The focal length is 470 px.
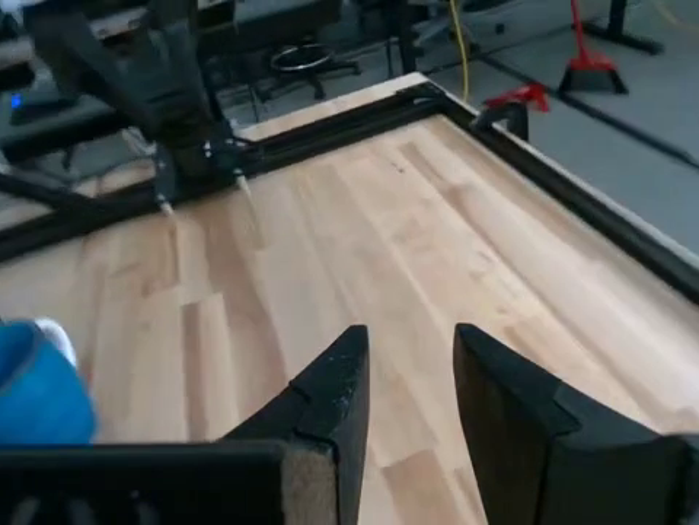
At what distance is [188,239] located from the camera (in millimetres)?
599

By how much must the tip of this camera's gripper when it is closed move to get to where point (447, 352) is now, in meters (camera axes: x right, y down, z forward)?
(0.065, 0.054, 0.275)

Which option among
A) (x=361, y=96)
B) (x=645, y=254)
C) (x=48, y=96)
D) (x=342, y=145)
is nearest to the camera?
(x=645, y=254)

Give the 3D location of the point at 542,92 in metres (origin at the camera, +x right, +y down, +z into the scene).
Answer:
(1.079, -0.947, 2.595)

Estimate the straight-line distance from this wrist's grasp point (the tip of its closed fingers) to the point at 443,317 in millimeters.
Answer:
312

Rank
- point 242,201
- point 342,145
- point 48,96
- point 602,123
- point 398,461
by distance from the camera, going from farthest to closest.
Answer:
point 602,123 > point 48,96 > point 342,145 > point 242,201 > point 398,461

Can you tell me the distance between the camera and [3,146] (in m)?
0.873

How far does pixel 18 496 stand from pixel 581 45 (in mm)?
3495

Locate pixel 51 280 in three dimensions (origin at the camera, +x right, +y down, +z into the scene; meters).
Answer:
(-0.364, 0.022, 0.594)

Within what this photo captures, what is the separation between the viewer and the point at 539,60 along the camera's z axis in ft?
9.625

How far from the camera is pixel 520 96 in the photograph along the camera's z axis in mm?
2600

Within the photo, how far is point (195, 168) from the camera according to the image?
2.149 feet

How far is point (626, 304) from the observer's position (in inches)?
14.90

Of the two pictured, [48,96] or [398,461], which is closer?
[398,461]

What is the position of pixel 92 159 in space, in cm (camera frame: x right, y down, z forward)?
(-45.0, -18.0, 84.8)

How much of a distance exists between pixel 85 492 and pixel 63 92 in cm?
35.7

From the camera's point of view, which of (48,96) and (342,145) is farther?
(48,96)

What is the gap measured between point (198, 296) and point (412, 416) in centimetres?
27.3

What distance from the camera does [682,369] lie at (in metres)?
0.325

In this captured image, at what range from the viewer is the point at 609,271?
0.408m

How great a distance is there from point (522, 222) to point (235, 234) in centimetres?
33.3

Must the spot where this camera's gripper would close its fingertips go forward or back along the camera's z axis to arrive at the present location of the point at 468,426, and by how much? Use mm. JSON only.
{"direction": "back", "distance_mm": 18}

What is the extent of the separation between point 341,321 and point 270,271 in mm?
120

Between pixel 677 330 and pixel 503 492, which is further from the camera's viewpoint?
pixel 677 330

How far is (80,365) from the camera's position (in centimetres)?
46.9

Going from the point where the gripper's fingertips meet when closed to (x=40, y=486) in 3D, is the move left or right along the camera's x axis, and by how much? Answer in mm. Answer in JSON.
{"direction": "left", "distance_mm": 39}

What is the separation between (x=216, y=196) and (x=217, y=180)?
2.2 cm
